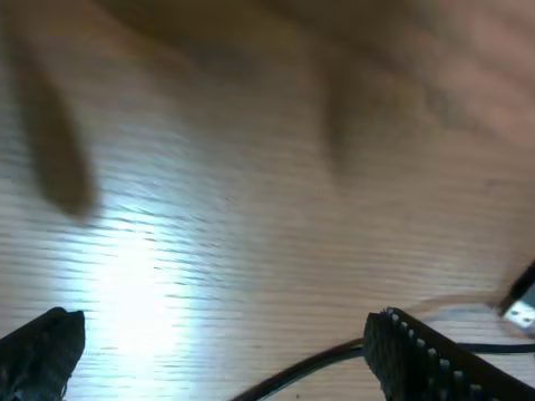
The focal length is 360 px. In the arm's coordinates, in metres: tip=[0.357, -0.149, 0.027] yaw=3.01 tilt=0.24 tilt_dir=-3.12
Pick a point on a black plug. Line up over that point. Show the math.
Black plug: at (534, 303)
Spot straight below the gripper: (201, 254)
Error right in the image ≈ 0.169 m
Error up in the image ≈ -0.049 m
Image right, in the arm's axes = (cos(yaw), sin(yaw)) = (cos(3.01), sin(3.01)) = (-0.991, 0.131)
Image up, in the arm's axes = (-sin(yaw), cos(yaw)) = (-0.131, -0.991)
Move = error right * image right + error up * image up = 0.169 * (-0.991, 0.131) + (-0.049) * (-0.131, -0.991) = (-0.161, 0.071) m
New position = tip + move = (0.357, -0.149) + (-0.161, 0.071) = (0.196, -0.078) m
Length of the move = sqrt((-0.161)^2 + 0.071^2) = 0.176 m
Already lined up (within 0.02 m)? 0.176 >= 0.02, so no
